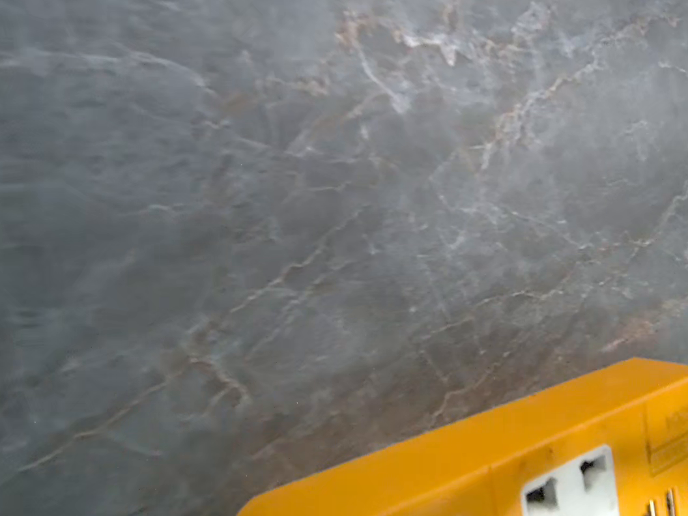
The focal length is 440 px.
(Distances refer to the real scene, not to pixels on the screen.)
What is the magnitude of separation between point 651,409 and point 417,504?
80 mm

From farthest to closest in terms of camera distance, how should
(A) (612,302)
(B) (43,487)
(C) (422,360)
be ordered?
(A) (612,302) > (C) (422,360) > (B) (43,487)

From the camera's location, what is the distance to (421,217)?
0.428ft

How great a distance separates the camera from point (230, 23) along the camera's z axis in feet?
0.394

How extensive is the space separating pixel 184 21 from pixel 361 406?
0.099 metres

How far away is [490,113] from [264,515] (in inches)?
4.95

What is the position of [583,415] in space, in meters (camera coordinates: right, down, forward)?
(0.066, 0.041, 0.108)

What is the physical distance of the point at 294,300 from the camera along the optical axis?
4.64 inches

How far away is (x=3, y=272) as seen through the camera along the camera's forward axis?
10.3 cm

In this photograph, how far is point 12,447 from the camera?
100 mm

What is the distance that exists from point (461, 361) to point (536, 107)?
88 mm

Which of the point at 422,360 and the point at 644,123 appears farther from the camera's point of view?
the point at 644,123

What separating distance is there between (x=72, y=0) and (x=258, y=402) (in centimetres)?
9.1

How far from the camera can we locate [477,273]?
0.442ft

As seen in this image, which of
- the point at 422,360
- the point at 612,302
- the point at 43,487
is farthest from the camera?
the point at 612,302

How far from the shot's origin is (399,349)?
12.5cm

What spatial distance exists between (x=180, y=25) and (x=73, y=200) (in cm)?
4.5

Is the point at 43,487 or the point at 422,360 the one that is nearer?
the point at 43,487

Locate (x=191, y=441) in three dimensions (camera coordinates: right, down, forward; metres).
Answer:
(-0.034, 0.040, 0.108)

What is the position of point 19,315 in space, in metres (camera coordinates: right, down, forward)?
(-0.063, 0.011, 0.103)

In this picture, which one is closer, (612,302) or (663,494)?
(663,494)

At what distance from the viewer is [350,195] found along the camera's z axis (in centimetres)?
12.5

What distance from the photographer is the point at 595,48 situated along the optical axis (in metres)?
0.159
